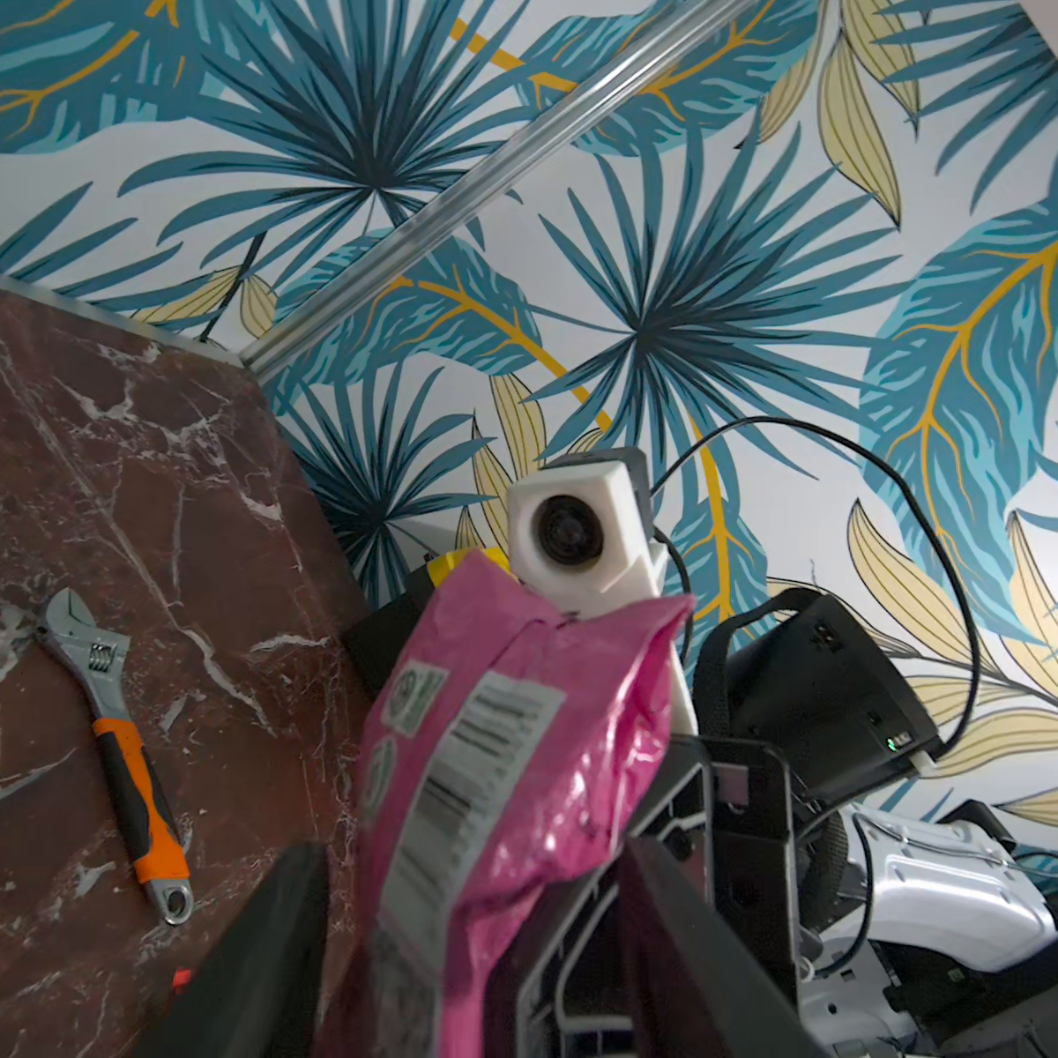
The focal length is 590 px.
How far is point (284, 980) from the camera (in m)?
0.077
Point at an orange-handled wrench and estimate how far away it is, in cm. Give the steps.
Position in the image: (125, 761)
Endpoints: (64, 589), (193, 909)
Apparent span = sqrt((193 - 64)**2 + (909 - 589)**2) = 345 px
Real span ~ 20.1 cm
Depth = focal length * real span / apparent span = 590 * 20.1 / 345 = 34.4 cm
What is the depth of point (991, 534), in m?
0.652
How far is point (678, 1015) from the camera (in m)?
0.069
